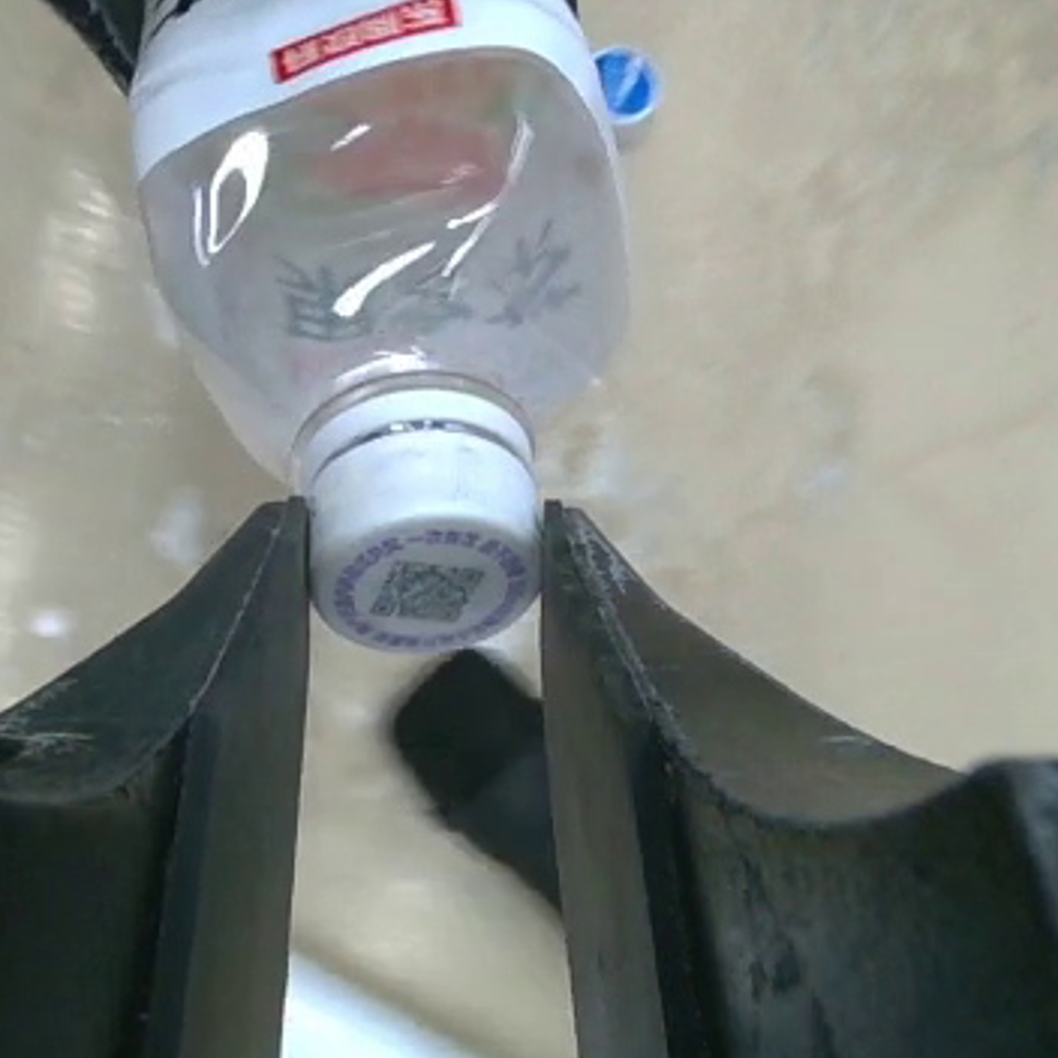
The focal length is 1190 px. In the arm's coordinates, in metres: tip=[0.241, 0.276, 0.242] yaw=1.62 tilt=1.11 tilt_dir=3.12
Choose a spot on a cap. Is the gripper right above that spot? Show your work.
Cap: pixel (425, 506)
Where the gripper would land: (325, 609)
Offset right in the image ≈ -0.002 m
Offset up in the image ≈ 0.002 m
Image right, in the arm's axes = (cos(yaw), sin(yaw)) = (cos(1.62), sin(1.62)) = (-0.049, 0.999)
Image up, in the arm's axes = (-sin(yaw), cos(yaw)) = (-0.999, -0.049)
Move = offset right × image right + offset up × image up = -0.002 × (-0.049, 0.999) + 0.002 × (-0.999, -0.049) = (-0.002, -0.002) m
Goal = tip + move = (0.241, 0.276) + (-0.002, -0.002) = (0.239, 0.274) m
Length of the move = √((-0.002)² + (-0.002)²) = 0.003 m
Lined up (within 0.02 m)? 0.003 < 0.02, so yes
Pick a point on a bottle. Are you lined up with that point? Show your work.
Bottle: pixel (377, 169)
Where the gripper would land: (325, 609)
Offset right in the image ≈ -0.007 m (measured parallel to the ground, though from here the point appears right of the landing spot)
Offset up in the image ≈ 0.048 m
Image right, in the arm's axes = (cos(yaw), sin(yaw)) = (cos(1.62), sin(1.62)) = (-0.049, 0.999)
Image up, in the arm's axes = (-sin(yaw), cos(yaw)) = (-0.999, -0.049)
Move = offset right × image right + offset up × image up = -0.007 × (-0.049, 0.999) + 0.048 × (-0.999, -0.049) = (-0.048, -0.009) m
Goal = tip + move = (0.241, 0.276) + (-0.048, -0.009) = (0.193, 0.267) m
Length of the move = √((-0.048)² + (-0.009)²) = 0.049 m
Lined up (within 0.02 m)? 0.049 ≥ 0.02, so no
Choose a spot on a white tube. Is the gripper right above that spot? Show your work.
White tube: pixel (350, 1041)
Where the gripper would land: (325, 609)
Offset right in the image ≈ -0.014 m (measured parallel to the ground, though from here the point appears right of the landing spot)
Offset up in the image ≈ -0.038 m
Image right, in the arm's axes = (cos(yaw), sin(yaw)) = (cos(1.62), sin(1.62)) = (-0.049, 0.999)
Image up, in the arm's axes = (-sin(yaw), cos(yaw)) = (-0.999, -0.049)
Move = offset right × image right + offset up × image up = -0.014 × (-0.049, 0.999) + (-0.038) × (-0.999, -0.049) = (0.039, -0.012) m
Goal = tip + move = (0.241, 0.276) + (0.039, -0.012) = (0.280, 0.264) m
Length of the move = √(0.039² + (-0.012)²) = 0.041 m
Lined up (within 0.02 m)? 0.041 ≥ 0.02, so no
